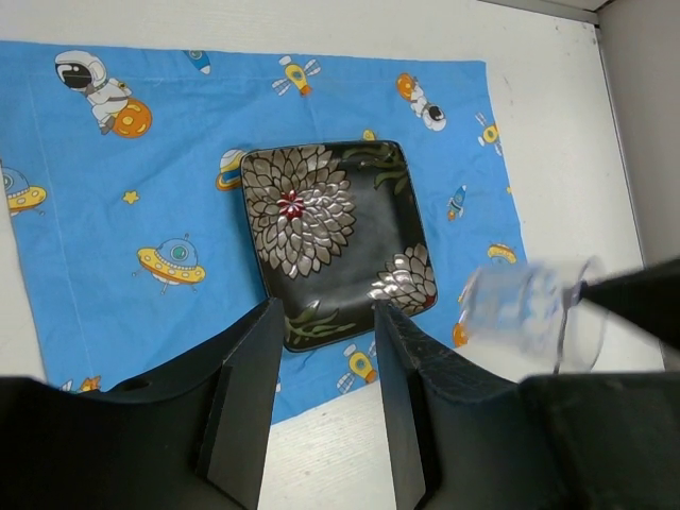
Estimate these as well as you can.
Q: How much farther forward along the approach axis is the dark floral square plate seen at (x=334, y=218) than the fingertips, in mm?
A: roughly 225 mm
